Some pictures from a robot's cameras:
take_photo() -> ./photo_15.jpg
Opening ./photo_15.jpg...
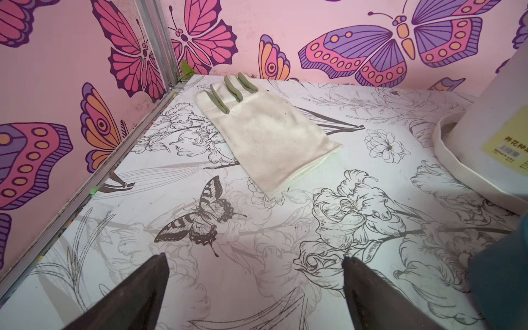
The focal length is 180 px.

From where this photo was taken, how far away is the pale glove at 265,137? 10.7 inches.
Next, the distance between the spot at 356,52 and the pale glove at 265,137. 10.4 inches.
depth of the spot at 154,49 15.8 inches.
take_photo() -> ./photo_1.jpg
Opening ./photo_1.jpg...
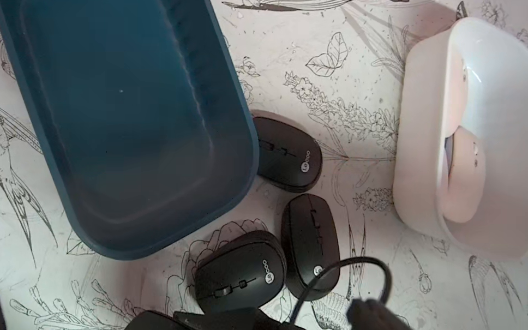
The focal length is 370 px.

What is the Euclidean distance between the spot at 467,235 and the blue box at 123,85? 17.3 inches.
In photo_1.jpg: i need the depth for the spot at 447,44 17.7 inches.
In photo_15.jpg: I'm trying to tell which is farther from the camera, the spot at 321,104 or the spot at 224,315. The spot at 321,104.
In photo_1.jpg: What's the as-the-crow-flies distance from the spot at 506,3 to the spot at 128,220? 24.7 inches.
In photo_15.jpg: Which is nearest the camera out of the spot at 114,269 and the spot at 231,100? The spot at 114,269.
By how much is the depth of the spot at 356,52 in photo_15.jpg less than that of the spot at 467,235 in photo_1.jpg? 6.4 inches.
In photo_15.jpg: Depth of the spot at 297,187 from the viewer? 8.8 inches.
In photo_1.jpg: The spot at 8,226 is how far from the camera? 10.7 inches.
